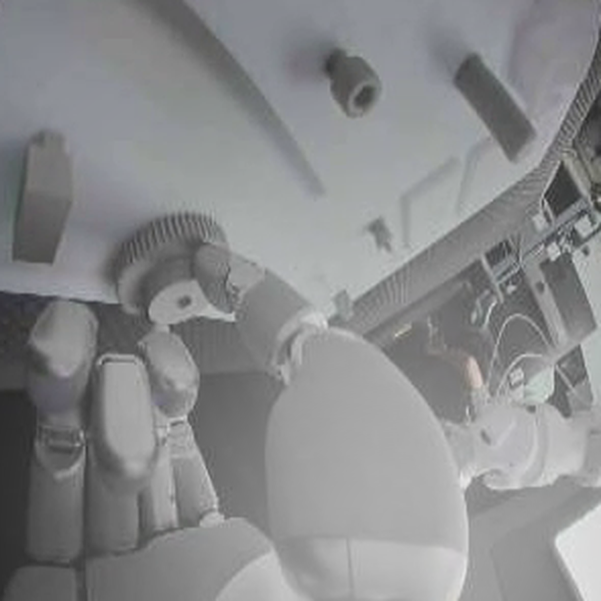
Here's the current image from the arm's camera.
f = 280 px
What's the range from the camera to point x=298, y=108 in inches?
3.3 inches
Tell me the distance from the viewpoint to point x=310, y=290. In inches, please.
10.4 inches
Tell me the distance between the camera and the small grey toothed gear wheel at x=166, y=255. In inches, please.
4.1 inches
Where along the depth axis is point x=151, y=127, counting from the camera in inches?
2.9 inches
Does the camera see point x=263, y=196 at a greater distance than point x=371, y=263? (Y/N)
N
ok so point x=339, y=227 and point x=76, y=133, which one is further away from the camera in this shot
Point x=339, y=227
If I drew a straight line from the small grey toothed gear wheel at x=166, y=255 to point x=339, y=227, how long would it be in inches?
4.8 inches
